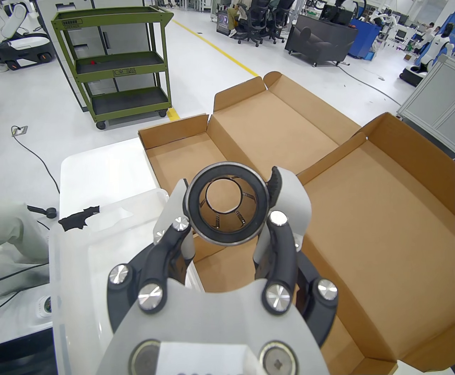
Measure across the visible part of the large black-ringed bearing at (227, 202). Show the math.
True size: about 5.1 cm
Edges: (214, 164), (242, 243)
Size in pixels = sqrt((242 - 214)^2 + (243 - 164)^2) = 84 px
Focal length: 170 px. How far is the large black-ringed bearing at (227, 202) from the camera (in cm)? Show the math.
Distance = focal length * true size / size in pixels = 170 * 5.1 / 84 = 10.3 cm
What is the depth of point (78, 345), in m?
0.238
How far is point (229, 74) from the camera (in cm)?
216.3
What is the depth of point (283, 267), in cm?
6.7
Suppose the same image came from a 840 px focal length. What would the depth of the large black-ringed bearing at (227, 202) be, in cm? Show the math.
Distance = focal length * true size / size in pixels = 840 * 5.1 / 84 = 51.0 cm
